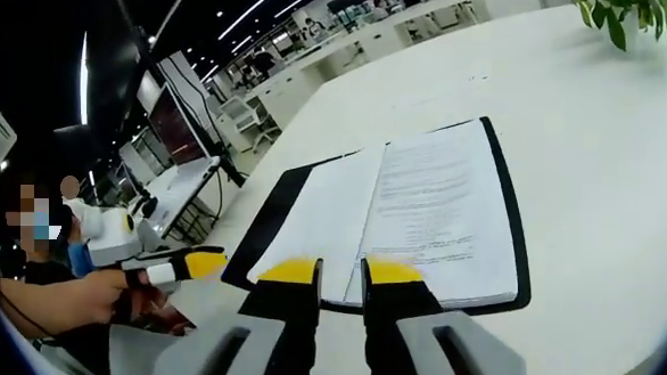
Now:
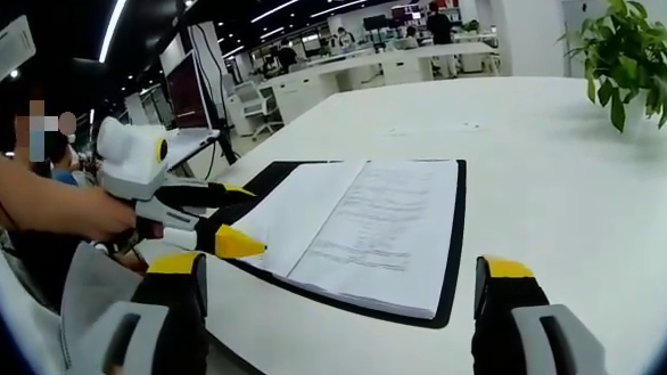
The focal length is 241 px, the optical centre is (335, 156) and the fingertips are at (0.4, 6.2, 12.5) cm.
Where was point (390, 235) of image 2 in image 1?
[443, 221]
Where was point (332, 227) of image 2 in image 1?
[376, 229]
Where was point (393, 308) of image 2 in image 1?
[471, 302]
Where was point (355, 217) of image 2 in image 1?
[397, 210]
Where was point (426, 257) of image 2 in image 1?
[490, 235]
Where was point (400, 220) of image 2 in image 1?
[446, 201]
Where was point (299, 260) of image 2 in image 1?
[351, 277]
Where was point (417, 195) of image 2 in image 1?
[453, 168]
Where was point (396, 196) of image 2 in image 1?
[432, 175]
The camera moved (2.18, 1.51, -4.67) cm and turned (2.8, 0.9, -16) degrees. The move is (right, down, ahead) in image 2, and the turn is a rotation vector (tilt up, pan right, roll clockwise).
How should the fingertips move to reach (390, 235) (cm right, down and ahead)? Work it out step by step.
In image 1: (443, 221)
Lens distortion: too large to triangulate
Estimated depth ≈ 29.8 cm
Right of the camera ≈ 7.2 cm
Down from the camera ≈ 10.4 cm
From the fingertips = (right, down, depth) - fingertips = (7.2, 10.4, 29.8) - (0.4, 6.2, 12.5) = (6.8, 4.2, 17.3) cm
Between the fingers? no
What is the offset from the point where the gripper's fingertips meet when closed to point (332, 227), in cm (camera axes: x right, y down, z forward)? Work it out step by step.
In image 1: (376, 229)
Lens distortion: small
With the camera's turn undone = (376, 229) rotated by (-2.8, -0.9, 16) degrees = (349, 250)
Disparity in y = 250 - 227 = 23 px
Pixels from centre = 250 - 156 = 94 px
Depth = (focal length * move down - pixels from centre * move ahead) / disparity = (241 * 1.51 - 94 * (-4.67)) / 23 = (363.91 - (-438.98)) / 23 = 802.89 / 23 = 34.9 cm
Right of the camera ≈ -0.4 cm
Down from the camera ≈ 10.7 cm
From the fingertips = (right, down, depth) - fingertips = (-0.4, 10.7, 34.9) - (0.4, 6.2, 12.5) = (-0.8, 4.5, 22.4) cm
Between the fingers? no
